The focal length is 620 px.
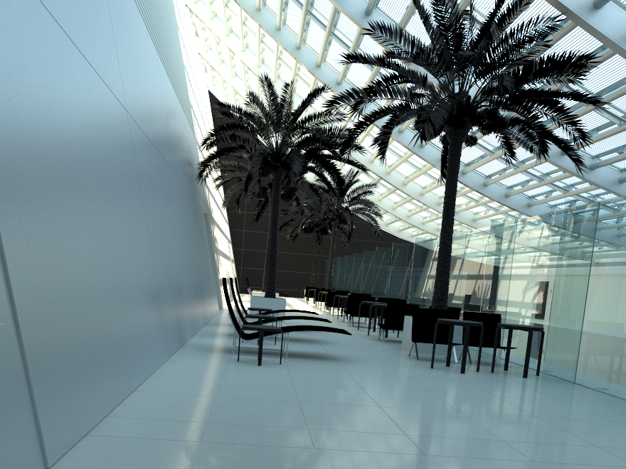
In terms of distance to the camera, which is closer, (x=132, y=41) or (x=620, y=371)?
(x=620, y=371)

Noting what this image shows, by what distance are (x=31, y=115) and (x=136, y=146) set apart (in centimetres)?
443

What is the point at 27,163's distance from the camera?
13.6 feet

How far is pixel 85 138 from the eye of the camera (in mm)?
5858

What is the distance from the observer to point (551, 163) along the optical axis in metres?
18.8

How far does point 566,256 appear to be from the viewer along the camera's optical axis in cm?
921

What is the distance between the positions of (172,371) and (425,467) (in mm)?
4028

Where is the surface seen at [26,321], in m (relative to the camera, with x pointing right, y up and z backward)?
(-1.66, -0.49, -3.52)

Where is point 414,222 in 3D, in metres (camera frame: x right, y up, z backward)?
(5.83, 0.64, -36.79)

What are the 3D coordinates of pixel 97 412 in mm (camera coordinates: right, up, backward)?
(-1639, -1333, -4514)

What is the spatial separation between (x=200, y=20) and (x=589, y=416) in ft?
90.9

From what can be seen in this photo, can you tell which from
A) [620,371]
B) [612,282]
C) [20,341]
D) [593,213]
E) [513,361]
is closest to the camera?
[20,341]

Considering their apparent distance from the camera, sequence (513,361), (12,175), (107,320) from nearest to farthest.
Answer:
1. (12,175)
2. (107,320)
3. (513,361)

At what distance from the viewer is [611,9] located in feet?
41.0

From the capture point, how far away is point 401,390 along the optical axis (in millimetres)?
7173

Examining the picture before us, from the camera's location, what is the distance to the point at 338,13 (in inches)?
788

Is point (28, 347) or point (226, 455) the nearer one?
point (28, 347)

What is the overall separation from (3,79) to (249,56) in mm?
27294

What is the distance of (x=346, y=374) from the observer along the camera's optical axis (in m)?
8.09

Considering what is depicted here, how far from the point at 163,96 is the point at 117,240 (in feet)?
25.8

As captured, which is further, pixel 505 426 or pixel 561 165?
pixel 561 165

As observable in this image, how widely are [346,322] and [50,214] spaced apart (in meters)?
15.8

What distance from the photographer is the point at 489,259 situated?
1202 centimetres
